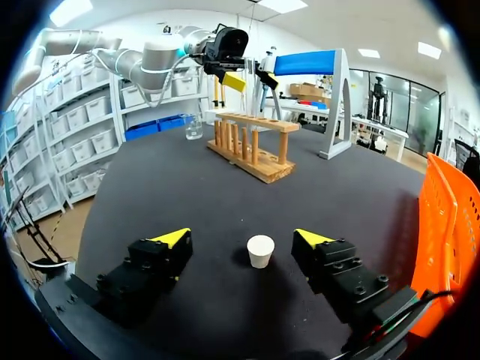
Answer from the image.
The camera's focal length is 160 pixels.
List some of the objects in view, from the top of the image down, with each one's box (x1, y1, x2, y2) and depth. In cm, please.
white storage bin: [172, 72, 198, 97], 152.2 cm
white storage bin: [121, 86, 172, 108], 125.5 cm
wooden test tube rack: [207, 113, 300, 183], 25.7 cm
white rubber stopper: [247, 235, 274, 268], 11.2 cm

